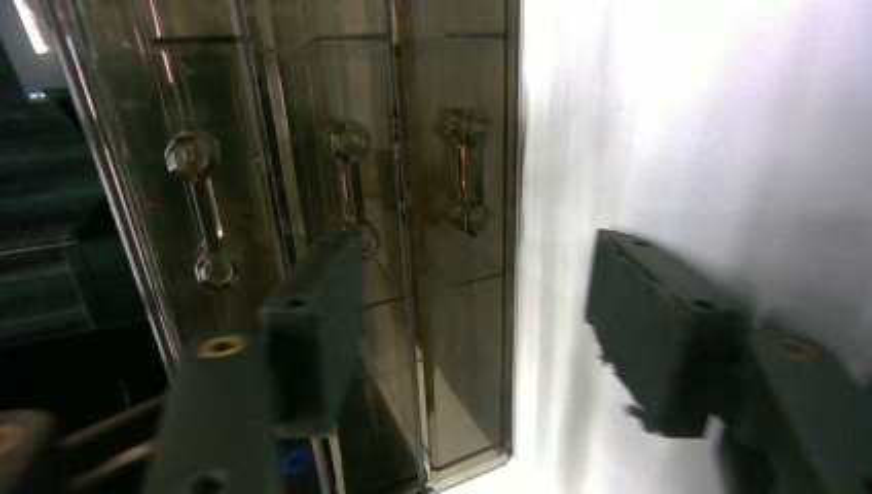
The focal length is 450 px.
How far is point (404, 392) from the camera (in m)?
0.143
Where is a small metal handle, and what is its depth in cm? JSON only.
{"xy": [467, 124], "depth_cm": 12.2}
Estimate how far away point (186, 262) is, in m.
0.091
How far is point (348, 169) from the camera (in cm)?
11.3
